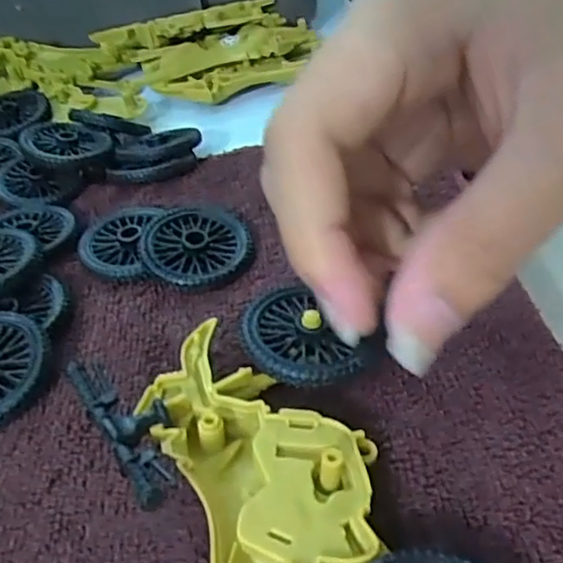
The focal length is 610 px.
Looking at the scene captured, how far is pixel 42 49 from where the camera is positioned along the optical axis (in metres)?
0.37

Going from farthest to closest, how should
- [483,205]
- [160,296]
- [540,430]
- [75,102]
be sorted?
[75,102]
[160,296]
[540,430]
[483,205]

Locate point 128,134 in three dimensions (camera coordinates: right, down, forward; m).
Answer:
(-0.072, -0.069, 0.288)

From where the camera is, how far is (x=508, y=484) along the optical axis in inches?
5.43

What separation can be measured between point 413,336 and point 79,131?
0.675 ft

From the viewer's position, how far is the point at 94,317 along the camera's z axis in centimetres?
20.0

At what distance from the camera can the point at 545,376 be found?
0.16 metres

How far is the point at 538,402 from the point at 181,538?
0.09 metres

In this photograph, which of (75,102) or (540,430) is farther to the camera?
(75,102)

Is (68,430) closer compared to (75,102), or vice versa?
(68,430)

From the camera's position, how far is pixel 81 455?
15.7cm

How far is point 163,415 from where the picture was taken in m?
0.15

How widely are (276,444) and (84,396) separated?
0.205 feet

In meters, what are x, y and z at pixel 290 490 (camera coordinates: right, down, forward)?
(0.002, 0.046, 0.134)

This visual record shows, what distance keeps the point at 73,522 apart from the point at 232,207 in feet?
0.43

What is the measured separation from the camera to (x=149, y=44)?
361 mm

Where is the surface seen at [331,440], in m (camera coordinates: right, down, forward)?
(0.012, 0.037, 0.145)

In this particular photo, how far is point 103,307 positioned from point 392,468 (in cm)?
10.9

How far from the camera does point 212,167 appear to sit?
265mm

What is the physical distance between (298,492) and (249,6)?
12.23 inches

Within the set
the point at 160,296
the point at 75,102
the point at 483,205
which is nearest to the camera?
the point at 483,205

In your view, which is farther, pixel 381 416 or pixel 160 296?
pixel 160 296

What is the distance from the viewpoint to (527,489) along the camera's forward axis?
0.14 m
